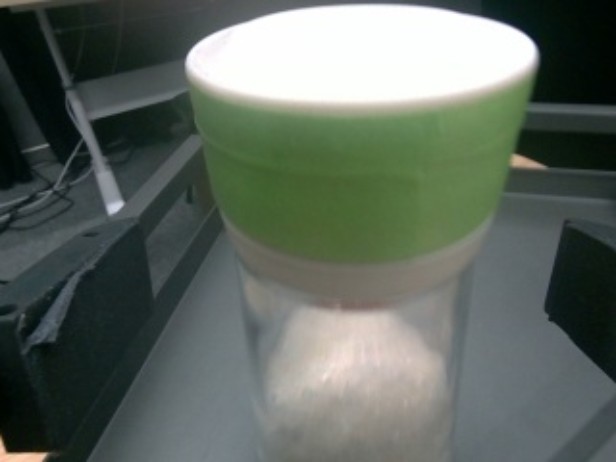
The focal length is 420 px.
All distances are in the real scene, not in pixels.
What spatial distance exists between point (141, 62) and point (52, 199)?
656 mm

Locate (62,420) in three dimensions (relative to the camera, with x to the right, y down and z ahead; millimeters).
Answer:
(-38, 29, 64)

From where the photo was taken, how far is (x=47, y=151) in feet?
5.938

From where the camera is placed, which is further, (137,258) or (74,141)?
(74,141)

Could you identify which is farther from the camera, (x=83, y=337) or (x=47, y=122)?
(x=47, y=122)

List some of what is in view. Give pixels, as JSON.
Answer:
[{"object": "jar", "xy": [359, 174]}]

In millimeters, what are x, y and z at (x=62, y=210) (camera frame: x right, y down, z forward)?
(-905, -74, 1546)

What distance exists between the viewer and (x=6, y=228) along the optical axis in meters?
1.485

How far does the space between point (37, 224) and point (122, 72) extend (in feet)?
2.281

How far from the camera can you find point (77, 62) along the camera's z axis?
1.620m

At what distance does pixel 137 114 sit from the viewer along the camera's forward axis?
76.15 inches

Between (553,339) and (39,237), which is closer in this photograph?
(553,339)

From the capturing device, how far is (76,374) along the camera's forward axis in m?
0.067

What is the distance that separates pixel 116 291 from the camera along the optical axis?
3.08 inches

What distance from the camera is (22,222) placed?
59.25 inches

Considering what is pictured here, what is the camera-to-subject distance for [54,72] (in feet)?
5.480

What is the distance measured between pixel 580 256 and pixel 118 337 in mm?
92
